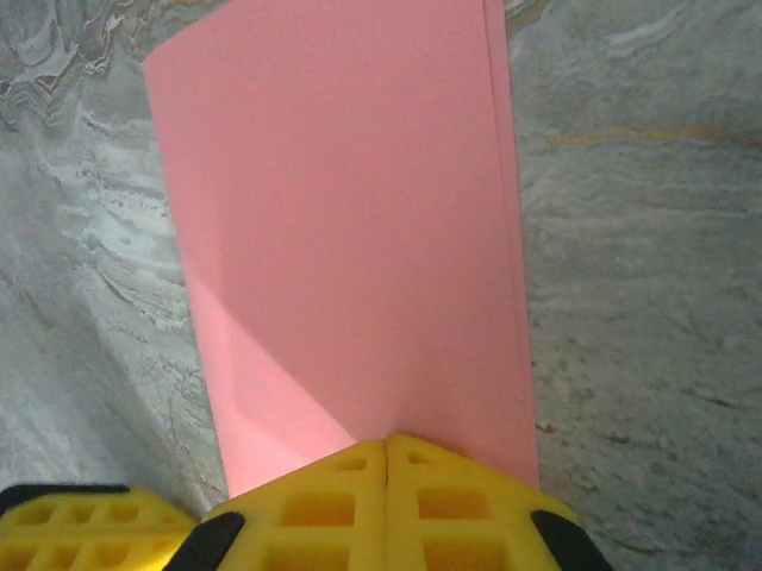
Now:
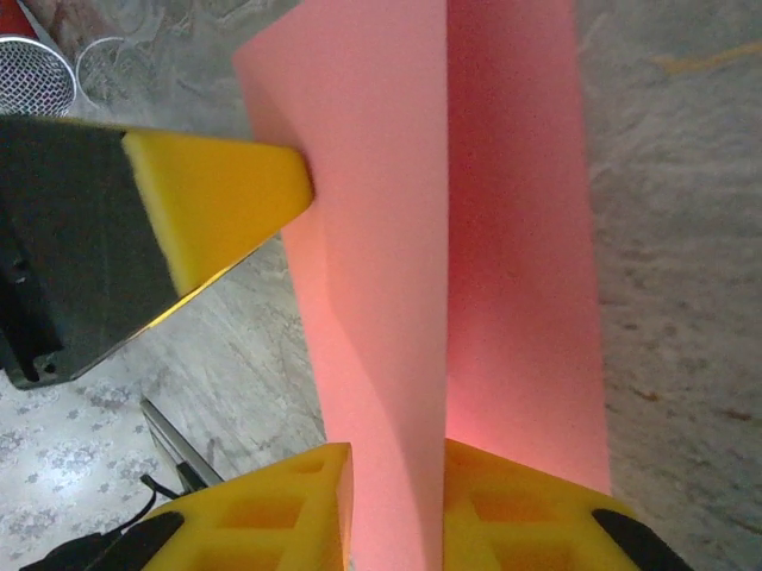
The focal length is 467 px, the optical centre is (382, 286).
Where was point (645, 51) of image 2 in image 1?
[538, 126]
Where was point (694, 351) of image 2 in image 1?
[582, 382]
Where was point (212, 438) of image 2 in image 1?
hidden
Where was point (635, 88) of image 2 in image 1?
[530, 155]
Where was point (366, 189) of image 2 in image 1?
[283, 234]
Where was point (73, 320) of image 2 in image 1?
moved
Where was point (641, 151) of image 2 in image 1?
[536, 207]
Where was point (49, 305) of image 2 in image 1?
out of view
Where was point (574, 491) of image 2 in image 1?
on the gripper
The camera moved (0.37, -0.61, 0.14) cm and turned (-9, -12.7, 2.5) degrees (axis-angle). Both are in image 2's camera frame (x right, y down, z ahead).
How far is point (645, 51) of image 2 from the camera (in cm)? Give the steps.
Same point in image 1: (538, 126)
Lens distortion: small
With the camera's turn undone = (538, 126) rotated by (9, 12.7, -2.5) degrees = (672, 4)
Disparity in y = 4 - 51 = -47 px
Pixels from centre = 4 - 286 = -282 px
Depth = (focal length · move down - pixels from centre · move ahead) / disparity = (467 · (-0.61) - (-282) · 0.14) / (-47) = (-284.87 - (-39.48)) / (-47) = -245.39 / (-47) = 5.2 cm
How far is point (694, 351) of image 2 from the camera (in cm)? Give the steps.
Same point in image 1: (582, 382)
Lens distortion: small
With the camera's turn undone = (582, 382) rotated by (9, 12.7, -2.5) degrees = (717, 303)
Disparity in y = 303 - 351 = -48 px
Pixels from centre = 303 - 286 = 17 px
Depth = (focal length · move down - pixels from centre · move ahead) / disparity = (467 · (-0.61) - 17 · 0.14) / (-48) = (-284.87 - 2.38) / (-48) = -287.25 / (-48) = 6.0 cm
